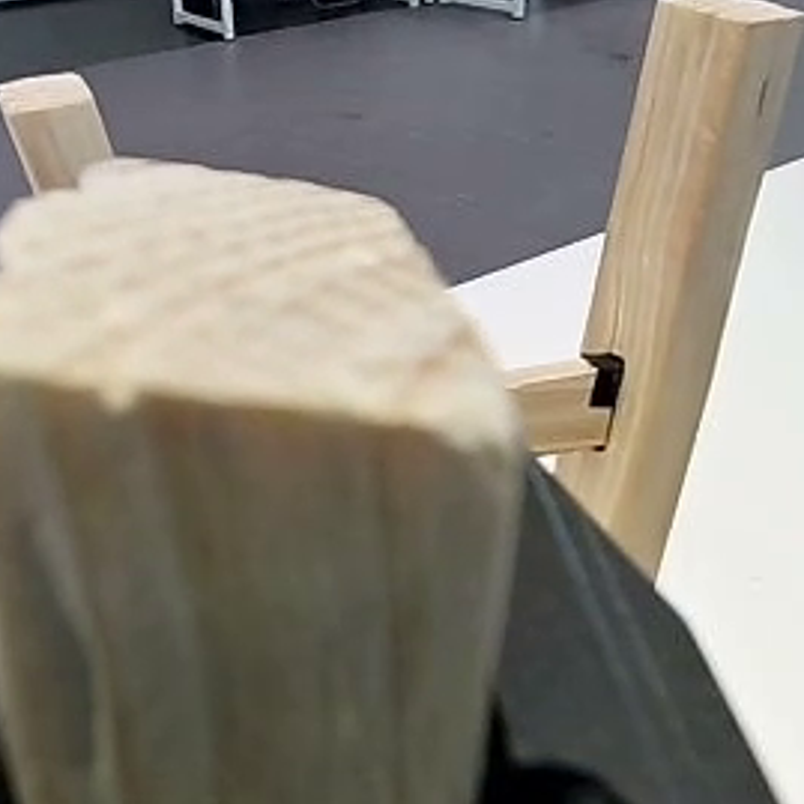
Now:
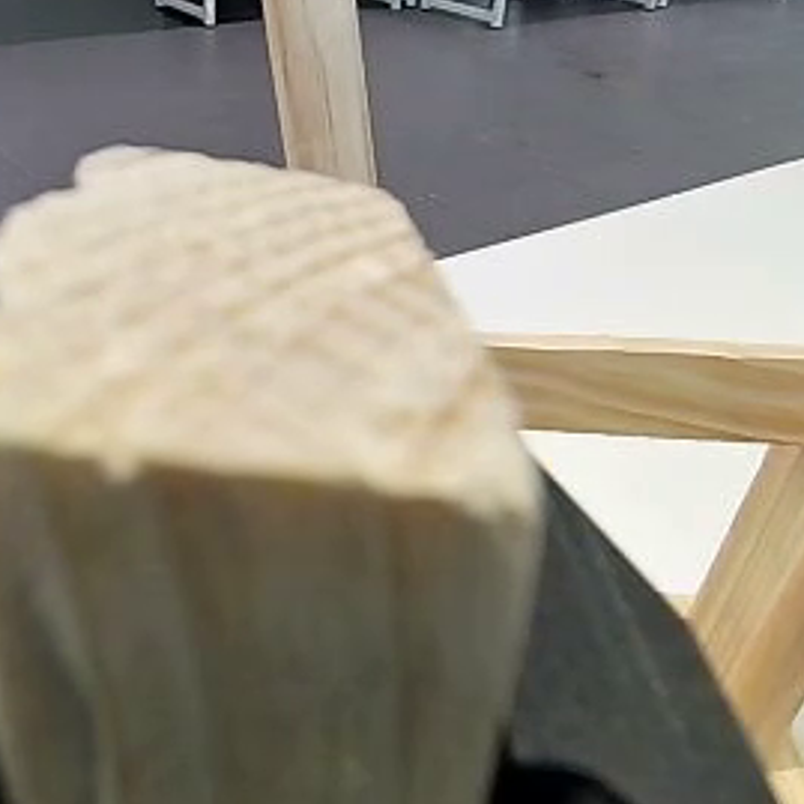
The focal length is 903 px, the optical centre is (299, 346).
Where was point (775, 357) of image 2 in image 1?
moved
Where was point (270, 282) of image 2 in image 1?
moved
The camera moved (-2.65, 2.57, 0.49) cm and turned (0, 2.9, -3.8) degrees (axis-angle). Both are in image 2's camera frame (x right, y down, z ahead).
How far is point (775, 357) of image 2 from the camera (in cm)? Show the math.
In image 1: it moved, so can't triangulate
Depth by eye ≈ 20.4 cm
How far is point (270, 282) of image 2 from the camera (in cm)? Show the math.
In image 1: it moved, so can't triangulate
Depth by eye ≈ 6.7 cm
